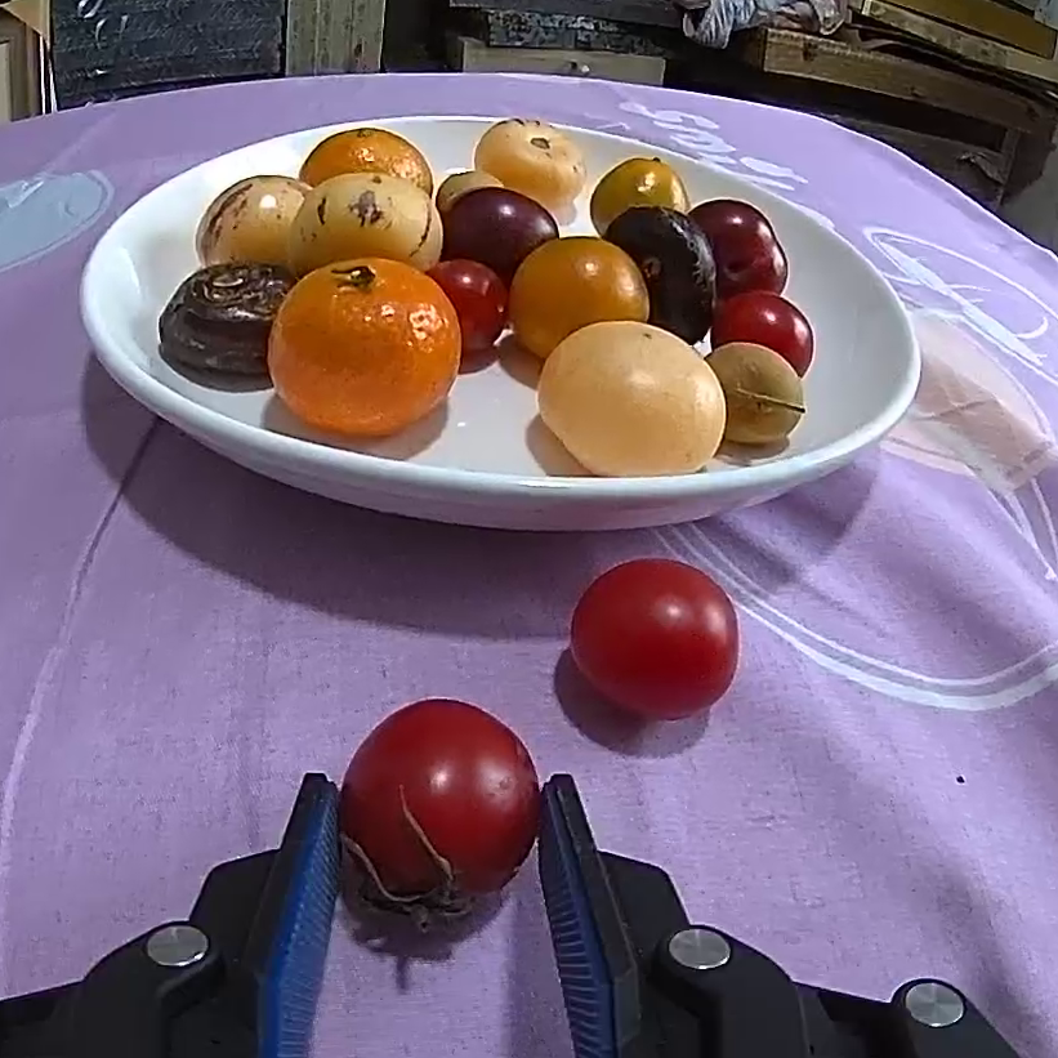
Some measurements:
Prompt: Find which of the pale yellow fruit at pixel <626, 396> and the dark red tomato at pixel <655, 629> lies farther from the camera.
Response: the pale yellow fruit

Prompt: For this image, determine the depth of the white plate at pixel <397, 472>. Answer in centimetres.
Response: ~14.0 cm

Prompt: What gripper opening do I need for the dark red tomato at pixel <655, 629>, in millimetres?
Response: ~31 mm

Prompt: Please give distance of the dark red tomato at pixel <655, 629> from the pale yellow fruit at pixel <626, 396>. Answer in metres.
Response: ~0.058 m

